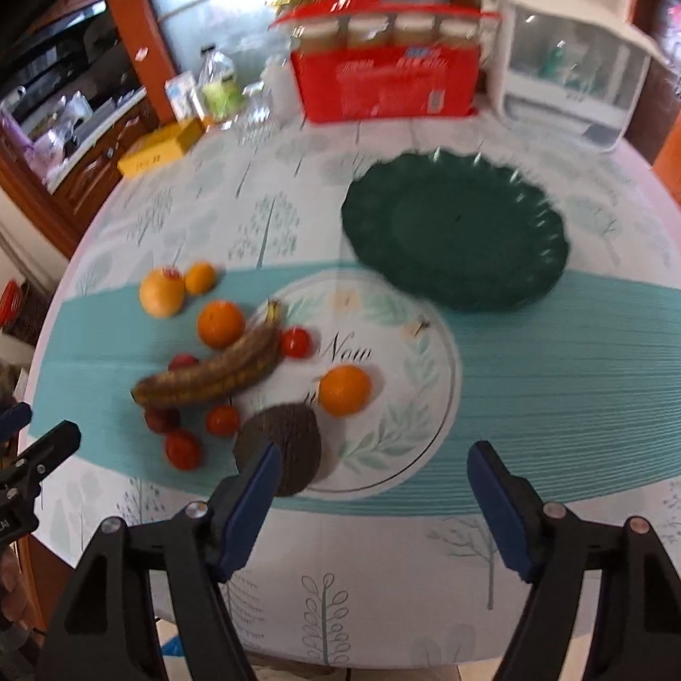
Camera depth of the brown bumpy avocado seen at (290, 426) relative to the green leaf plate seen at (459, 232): closer.
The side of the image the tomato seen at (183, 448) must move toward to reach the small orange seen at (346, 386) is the right.
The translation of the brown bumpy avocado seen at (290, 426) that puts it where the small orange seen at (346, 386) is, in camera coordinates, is 0.036 m right, 0.026 m up and 0.019 m forward.
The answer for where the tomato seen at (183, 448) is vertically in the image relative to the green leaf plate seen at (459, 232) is down.
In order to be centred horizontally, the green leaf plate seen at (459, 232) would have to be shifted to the left.
